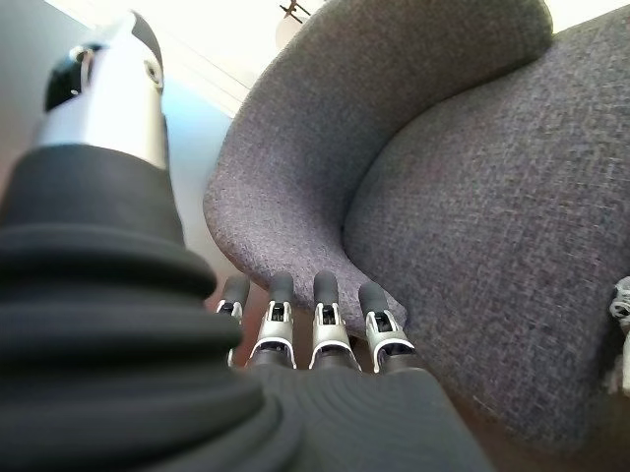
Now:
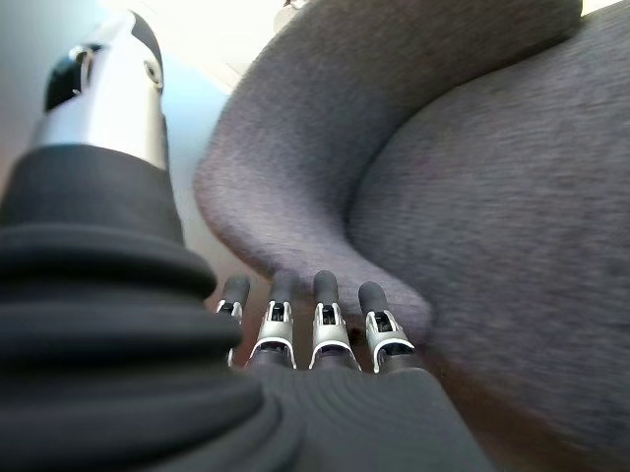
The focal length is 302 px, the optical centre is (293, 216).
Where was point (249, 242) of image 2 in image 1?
[250, 259]
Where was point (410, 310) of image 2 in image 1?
hidden
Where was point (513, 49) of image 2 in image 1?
[486, 70]
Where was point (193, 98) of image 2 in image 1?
[201, 123]
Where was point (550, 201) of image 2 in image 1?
[503, 218]
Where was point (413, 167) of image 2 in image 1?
[400, 181]
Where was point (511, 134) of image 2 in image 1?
[478, 154]
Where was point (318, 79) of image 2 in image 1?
[312, 100]
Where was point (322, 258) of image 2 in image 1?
[314, 269]
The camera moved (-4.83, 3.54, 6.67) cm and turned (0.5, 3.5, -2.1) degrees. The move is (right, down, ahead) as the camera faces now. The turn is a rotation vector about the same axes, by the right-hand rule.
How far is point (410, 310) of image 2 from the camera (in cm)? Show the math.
Same point in image 1: hidden, so can't triangulate
Depth ≈ 42.0 cm
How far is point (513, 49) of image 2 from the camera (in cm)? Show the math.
Same point in image 1: (486, 70)
Lens distortion: too large to triangulate
Depth ≈ 55.7 cm
